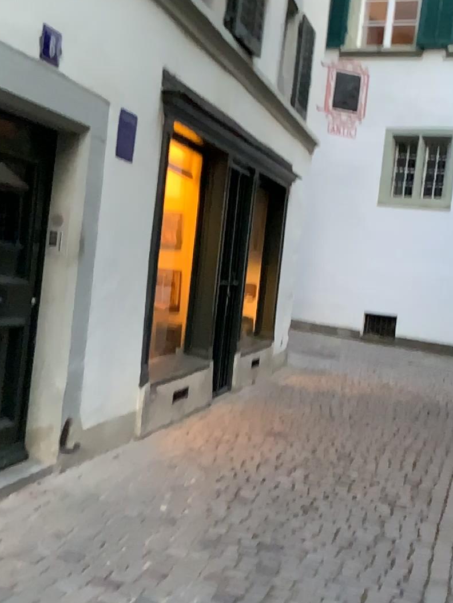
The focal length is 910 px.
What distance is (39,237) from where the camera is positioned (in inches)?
192

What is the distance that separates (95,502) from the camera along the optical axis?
4561mm

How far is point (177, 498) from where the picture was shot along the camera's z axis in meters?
4.80

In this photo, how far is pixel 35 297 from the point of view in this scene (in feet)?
16.2

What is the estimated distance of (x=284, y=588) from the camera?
144 inches

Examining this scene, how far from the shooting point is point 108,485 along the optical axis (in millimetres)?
4893

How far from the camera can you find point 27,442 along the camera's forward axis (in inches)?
198
